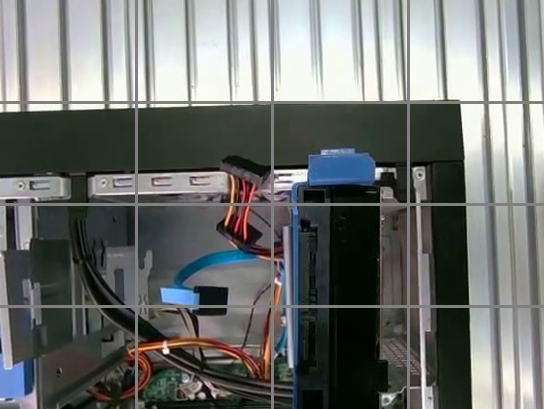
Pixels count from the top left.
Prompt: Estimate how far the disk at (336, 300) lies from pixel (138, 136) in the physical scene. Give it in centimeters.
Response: 17.8

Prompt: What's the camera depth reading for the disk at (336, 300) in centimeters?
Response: 12.4

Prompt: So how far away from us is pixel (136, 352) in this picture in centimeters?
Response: 33.2

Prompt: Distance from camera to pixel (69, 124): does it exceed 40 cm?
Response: No.

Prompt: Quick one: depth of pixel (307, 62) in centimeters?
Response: 44.1

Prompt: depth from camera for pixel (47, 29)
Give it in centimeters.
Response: 45.9

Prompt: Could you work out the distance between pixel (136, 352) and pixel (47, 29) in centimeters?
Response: 32.6

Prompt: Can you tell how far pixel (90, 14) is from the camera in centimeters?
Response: 45.8

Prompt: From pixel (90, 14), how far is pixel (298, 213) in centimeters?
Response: 42.1

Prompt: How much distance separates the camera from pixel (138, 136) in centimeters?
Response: 26.2

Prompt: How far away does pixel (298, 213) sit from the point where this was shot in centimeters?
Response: 12.6

